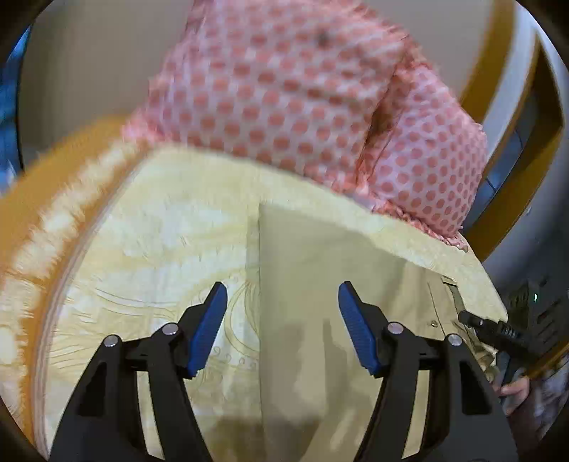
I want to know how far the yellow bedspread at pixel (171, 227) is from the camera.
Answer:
The depth is 21.3 cm.
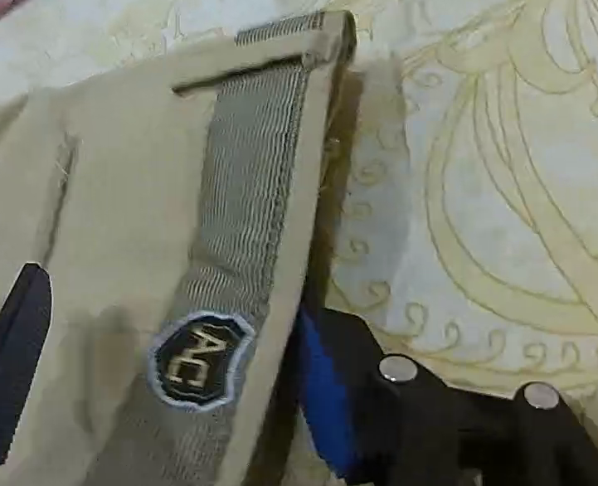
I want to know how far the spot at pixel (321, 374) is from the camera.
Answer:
The depth is 9.0 cm.
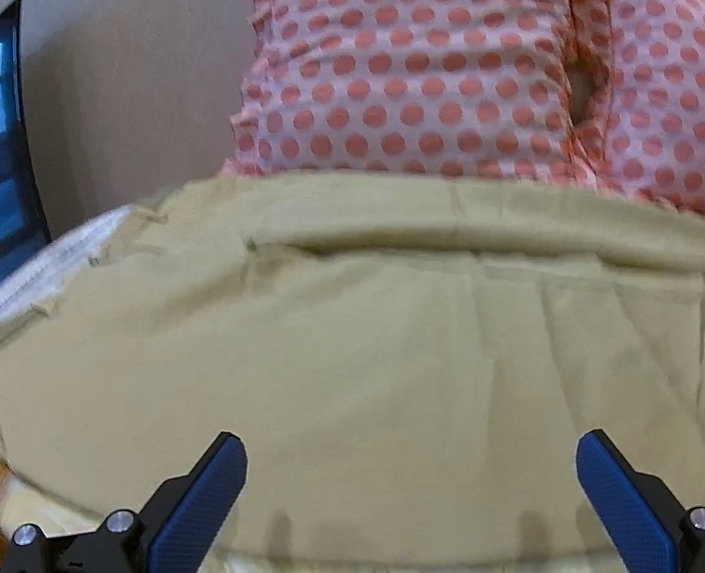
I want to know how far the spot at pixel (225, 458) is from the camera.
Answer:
The depth is 10.1 cm.
